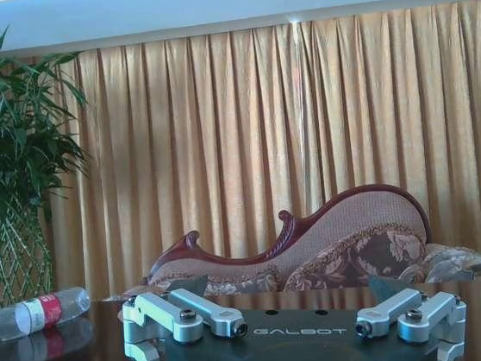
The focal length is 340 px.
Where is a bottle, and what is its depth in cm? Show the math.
Pixel: (43, 312)
Edges: (38, 297), (47, 327)
Size in pixels = √((47 − 38)² + (327 − 297)²) = 31 px
Physical size ≈ 6.1 cm
Distance = focal length × physical size ÷ size in pixels = 340 × 6.1 ÷ 31 = 66.9 cm
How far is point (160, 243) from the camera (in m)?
2.65
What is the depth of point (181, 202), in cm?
262.4
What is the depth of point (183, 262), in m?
1.99
